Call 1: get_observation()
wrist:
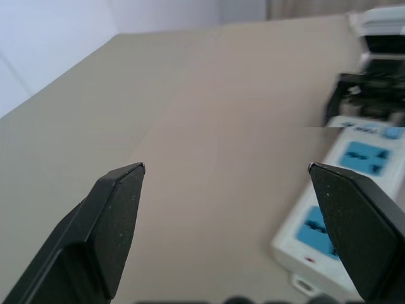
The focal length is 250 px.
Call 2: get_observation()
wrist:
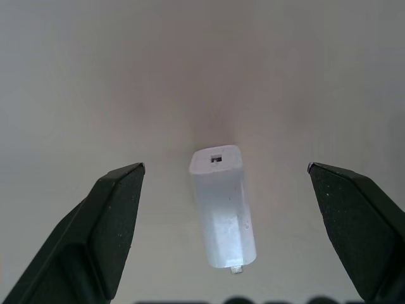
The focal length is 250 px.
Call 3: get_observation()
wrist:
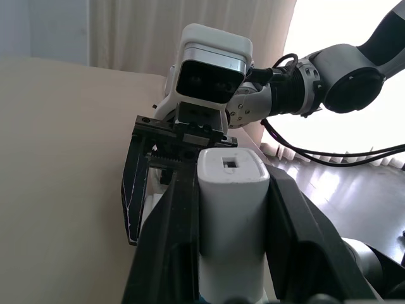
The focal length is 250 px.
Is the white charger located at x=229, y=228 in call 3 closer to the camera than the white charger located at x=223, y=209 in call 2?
yes

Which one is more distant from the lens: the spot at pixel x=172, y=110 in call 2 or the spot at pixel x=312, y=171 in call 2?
the spot at pixel x=172, y=110 in call 2

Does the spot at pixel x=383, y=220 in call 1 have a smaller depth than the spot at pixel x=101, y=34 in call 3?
yes

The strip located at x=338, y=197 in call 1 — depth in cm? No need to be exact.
8 centimeters

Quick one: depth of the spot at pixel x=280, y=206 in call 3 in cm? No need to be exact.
7 centimeters

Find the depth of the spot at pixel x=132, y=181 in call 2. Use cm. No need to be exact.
9 centimeters

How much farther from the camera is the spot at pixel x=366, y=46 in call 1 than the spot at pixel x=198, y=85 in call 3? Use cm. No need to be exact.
9 centimeters

